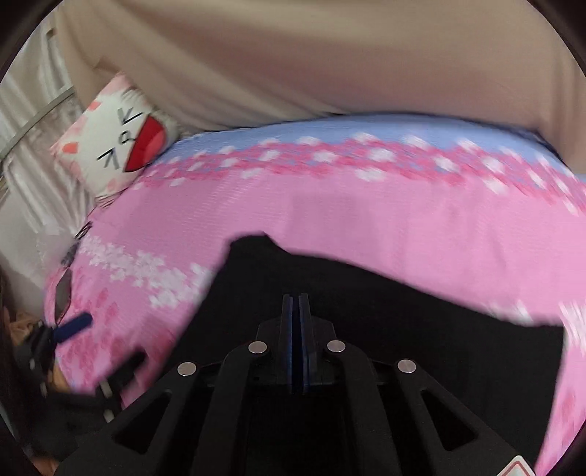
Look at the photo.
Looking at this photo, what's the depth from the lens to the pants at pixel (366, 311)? 158 mm, roughly.
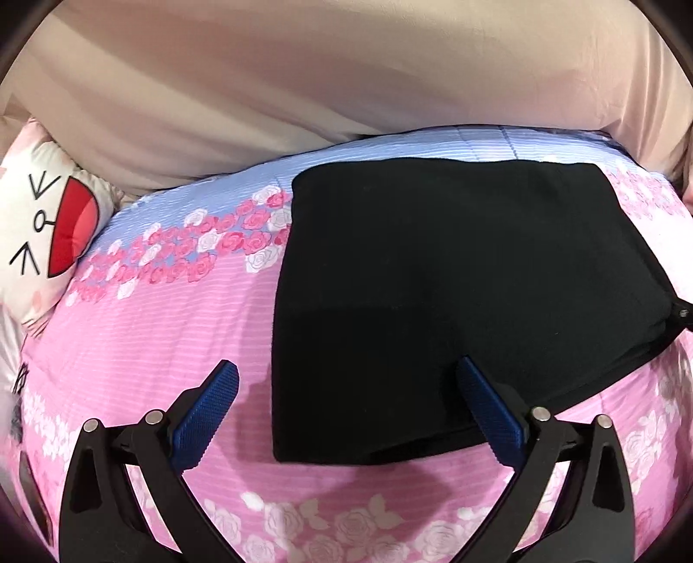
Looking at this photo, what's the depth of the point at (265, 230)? 250 mm, roughly.
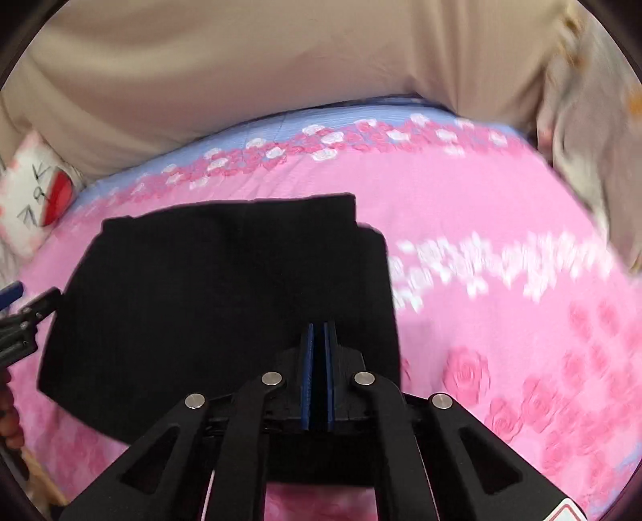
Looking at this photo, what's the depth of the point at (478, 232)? 194 mm, roughly.
